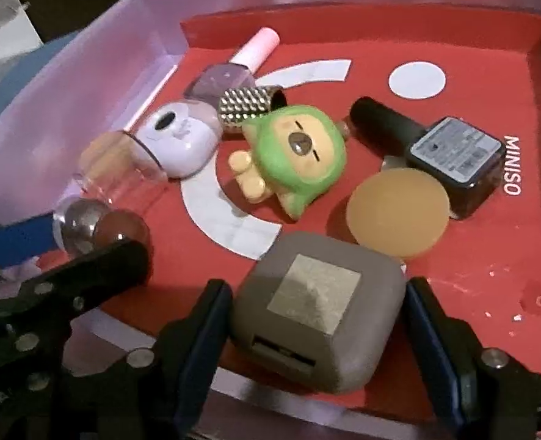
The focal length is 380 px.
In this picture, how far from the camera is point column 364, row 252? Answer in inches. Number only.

4.6

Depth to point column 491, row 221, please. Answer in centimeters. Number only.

13.0

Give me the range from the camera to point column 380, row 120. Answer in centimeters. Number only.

15.9

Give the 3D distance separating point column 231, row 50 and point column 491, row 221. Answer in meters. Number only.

0.210

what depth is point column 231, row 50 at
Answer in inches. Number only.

9.9

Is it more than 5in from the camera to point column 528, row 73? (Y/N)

Y

